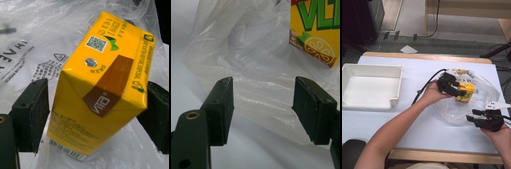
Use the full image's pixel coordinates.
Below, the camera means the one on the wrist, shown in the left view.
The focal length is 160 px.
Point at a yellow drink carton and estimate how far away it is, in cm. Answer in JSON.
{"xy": [101, 84], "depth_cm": 6.9}
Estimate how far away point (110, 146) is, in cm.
16.2
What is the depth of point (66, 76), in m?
0.071
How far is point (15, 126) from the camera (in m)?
0.071
